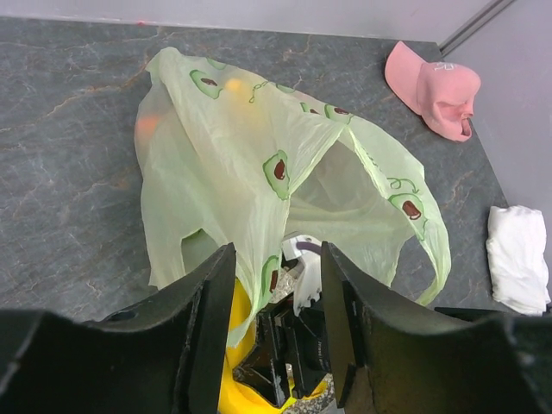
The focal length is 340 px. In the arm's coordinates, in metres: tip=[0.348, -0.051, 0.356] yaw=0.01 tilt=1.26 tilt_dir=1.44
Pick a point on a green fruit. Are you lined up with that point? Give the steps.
Green fruit: at (203, 82)
Spot straight below the gripper: (181, 306)
Error right in the image ≈ -0.012 m (measured in the arm's xy plane; from this camera angle, the point appears right of the landing spot)
Error up in the image ≈ 0.260 m
Image right, in the arm's axes = (cos(yaw), sin(yaw)) = (cos(0.01), sin(0.01)) = (1.000, 0.010)
Image up, in the arm's axes = (-sin(yaw), cos(yaw)) = (-0.010, 1.000)
Move = error right × image right + error up × image up = -0.012 × (1.000, 0.010) + 0.260 × (-0.010, 1.000) = (-0.015, 0.260) m
Goal = tip + move = (0.348, -0.051) + (-0.015, 0.260) = (0.333, 0.209) m
Distance to move = √((-0.015)² + 0.260²) = 0.260 m
Lined up (within 0.02 m)? 0.260 ≥ 0.02, so no
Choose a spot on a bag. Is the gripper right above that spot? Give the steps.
Bag: at (250, 161)
Spot straight below the gripper: (181, 306)
Error right in the image ≈ 0.033 m
Error up in the image ≈ 0.128 m
Image right, in the arm's axes = (cos(yaw), sin(yaw)) = (cos(0.01), sin(0.01)) = (1.000, 0.010)
Image up, in the arm's axes = (-sin(yaw), cos(yaw)) = (-0.010, 1.000)
Move = error right × image right + error up × image up = 0.033 × (1.000, 0.010) + 0.128 × (-0.010, 1.000) = (0.032, 0.128) m
Goal = tip + move = (0.348, -0.051) + (0.032, 0.128) = (0.380, 0.077) m
Distance to move = √(0.032² + 0.128²) = 0.132 m
Lined up (within 0.02 m)? 0.132 ≥ 0.02, so no
